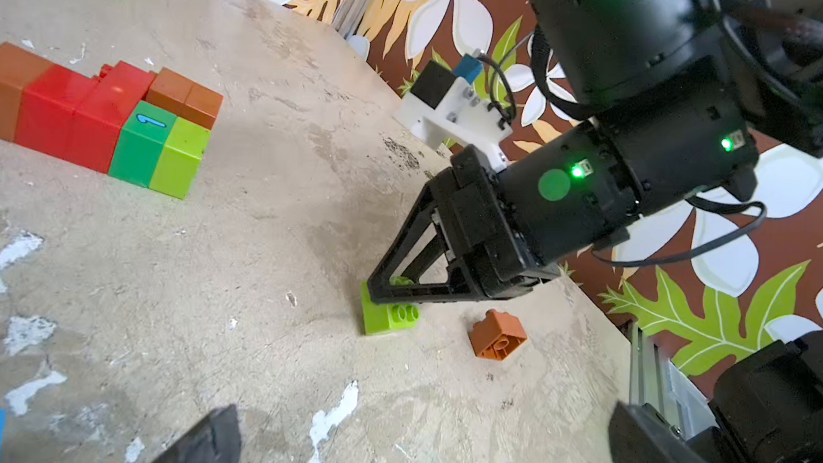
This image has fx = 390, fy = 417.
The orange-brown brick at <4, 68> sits 24.7 cm from the gripper's fingertips.
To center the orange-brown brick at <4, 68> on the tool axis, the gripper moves 20.1 cm left and 6.1 cm up.
